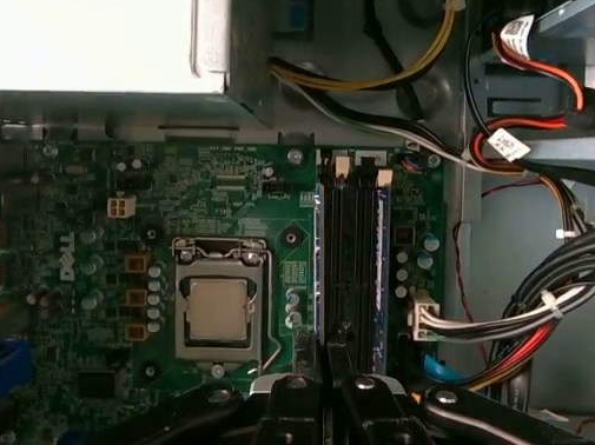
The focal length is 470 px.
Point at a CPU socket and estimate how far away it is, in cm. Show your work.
Pixel: (219, 271)
Opposite edges: (221, 238), (221, 363)
Size in pixels = 363 - 238 = 125 px
Real size ≈ 6.6 cm
Depth = focal length · real size / size in pixels = 470 · 6.6 / 125 = 24.8 cm
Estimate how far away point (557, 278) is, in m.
0.194
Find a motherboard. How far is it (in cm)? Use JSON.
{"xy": [159, 261], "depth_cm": 24.9}
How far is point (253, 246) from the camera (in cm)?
24.6
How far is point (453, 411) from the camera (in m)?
0.093
